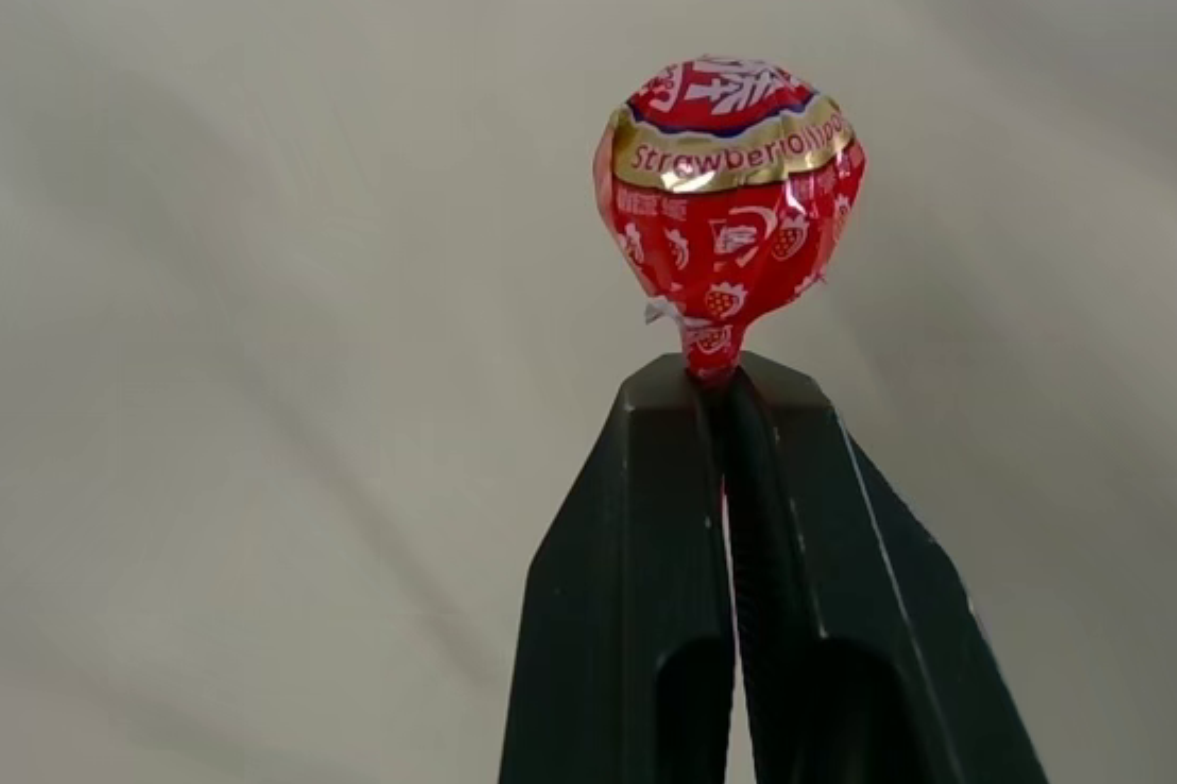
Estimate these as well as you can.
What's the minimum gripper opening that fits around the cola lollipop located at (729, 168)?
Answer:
0.027 meters
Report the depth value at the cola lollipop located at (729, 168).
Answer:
0.081 meters
